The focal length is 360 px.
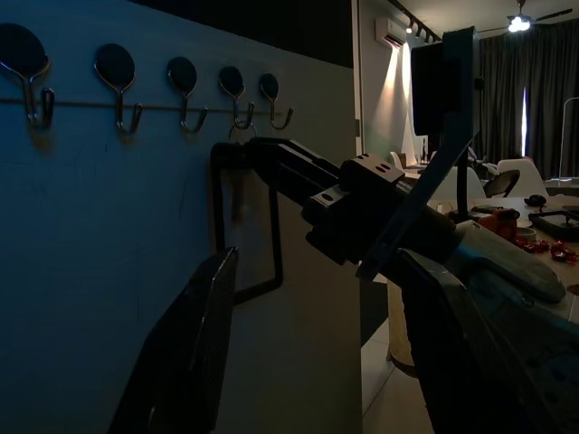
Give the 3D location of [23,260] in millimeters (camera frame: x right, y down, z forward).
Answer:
(-114, 17, 152)

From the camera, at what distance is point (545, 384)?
171 millimetres

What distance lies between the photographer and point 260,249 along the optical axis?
280 mm

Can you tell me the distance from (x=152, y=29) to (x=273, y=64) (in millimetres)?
113

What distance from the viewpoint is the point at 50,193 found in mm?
160

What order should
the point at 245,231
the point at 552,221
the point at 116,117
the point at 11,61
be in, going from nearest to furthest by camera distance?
the point at 11,61 < the point at 116,117 < the point at 245,231 < the point at 552,221

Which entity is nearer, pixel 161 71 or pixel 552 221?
pixel 161 71

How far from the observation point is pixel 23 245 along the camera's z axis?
5.98 inches

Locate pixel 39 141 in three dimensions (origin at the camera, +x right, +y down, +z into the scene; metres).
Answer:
(-0.110, -0.034, 0.156)

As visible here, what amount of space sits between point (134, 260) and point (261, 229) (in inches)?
4.23

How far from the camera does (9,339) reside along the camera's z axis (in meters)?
0.149

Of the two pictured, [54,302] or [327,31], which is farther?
[327,31]

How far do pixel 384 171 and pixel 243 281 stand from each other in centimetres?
12.9

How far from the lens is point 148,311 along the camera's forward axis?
0.203 m

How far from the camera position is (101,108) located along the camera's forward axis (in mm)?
178

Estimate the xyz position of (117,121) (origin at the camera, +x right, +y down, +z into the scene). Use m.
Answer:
(-0.090, -0.051, 0.185)

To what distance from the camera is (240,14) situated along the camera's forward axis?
0.262 metres

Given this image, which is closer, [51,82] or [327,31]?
[51,82]

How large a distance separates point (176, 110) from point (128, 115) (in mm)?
33

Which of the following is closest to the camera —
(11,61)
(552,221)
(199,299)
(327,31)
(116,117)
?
(199,299)

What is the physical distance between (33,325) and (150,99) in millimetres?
127

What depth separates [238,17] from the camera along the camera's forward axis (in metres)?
0.260
